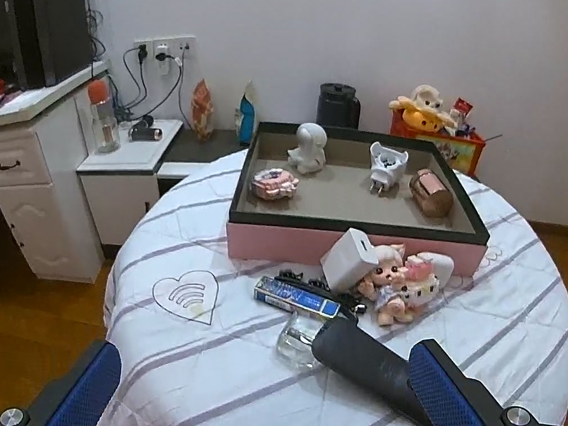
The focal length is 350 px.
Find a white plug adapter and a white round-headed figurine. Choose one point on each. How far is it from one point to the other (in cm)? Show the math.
White plug adapter: at (386, 163), depth ~ 48.0 cm
White round-headed figurine: at (309, 145), depth ~ 47.3 cm
Offset in the image plane ~ 11.8 cm
Depth offset = 48.0 - 47.3 = 0.7 cm
Distance = sqrt(offset in the image plane**2 + depth offset**2) = sqrt(11.8**2 + 0.7**2) = 11.8 cm
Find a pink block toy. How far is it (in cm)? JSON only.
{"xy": [272, 183], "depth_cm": 42.7}
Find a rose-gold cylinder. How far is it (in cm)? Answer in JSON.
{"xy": [430, 199], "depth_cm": 41.1}
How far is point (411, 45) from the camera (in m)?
1.080
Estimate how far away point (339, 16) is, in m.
1.046
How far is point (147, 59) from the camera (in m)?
1.179
